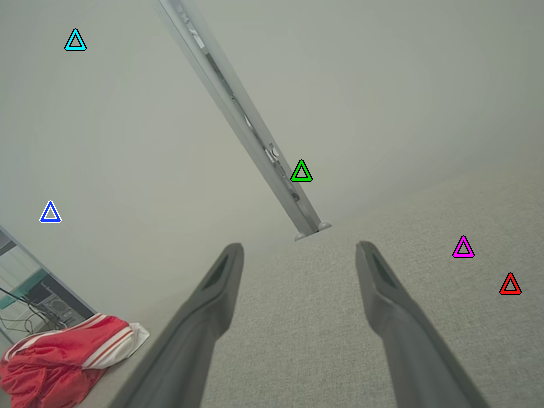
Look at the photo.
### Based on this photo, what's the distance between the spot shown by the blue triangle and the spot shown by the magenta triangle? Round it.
Approx. 1.16 metres

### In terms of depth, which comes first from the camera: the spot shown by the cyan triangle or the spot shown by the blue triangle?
The spot shown by the cyan triangle

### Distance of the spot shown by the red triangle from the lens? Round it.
Approx. 0.20 metres

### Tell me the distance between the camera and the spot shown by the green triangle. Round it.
Approx. 0.73 metres

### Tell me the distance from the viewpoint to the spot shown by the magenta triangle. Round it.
Approx. 0.26 metres

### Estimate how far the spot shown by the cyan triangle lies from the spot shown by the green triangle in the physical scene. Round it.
Approx. 0.61 metres

